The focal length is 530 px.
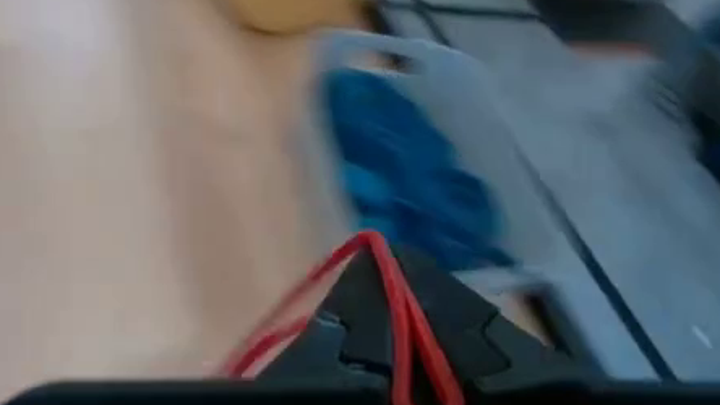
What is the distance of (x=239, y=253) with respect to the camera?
0.334 m

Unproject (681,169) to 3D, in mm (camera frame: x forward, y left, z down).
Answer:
(2396, -1419, -148)

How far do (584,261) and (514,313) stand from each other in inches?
60.27

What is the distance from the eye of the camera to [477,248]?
36.0 cm

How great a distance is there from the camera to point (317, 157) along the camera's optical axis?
14.00 inches

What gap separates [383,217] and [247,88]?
0.562 feet

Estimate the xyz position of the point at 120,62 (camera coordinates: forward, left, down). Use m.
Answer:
(0.379, 0.177, -0.104)

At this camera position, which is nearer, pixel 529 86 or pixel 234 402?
pixel 234 402

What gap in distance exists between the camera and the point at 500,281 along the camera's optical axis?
0.305m

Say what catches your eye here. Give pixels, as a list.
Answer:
- red-orange rubber band (401,341)

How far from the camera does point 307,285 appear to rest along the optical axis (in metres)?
0.337

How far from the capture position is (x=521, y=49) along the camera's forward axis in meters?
2.402

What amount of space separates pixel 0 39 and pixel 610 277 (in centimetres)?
185.1

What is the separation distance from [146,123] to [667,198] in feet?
7.622

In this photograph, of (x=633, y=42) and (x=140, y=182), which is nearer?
(x=140, y=182)

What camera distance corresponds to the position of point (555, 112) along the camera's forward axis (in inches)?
87.75

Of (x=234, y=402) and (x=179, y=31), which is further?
(x=179, y=31)

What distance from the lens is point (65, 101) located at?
342 millimetres
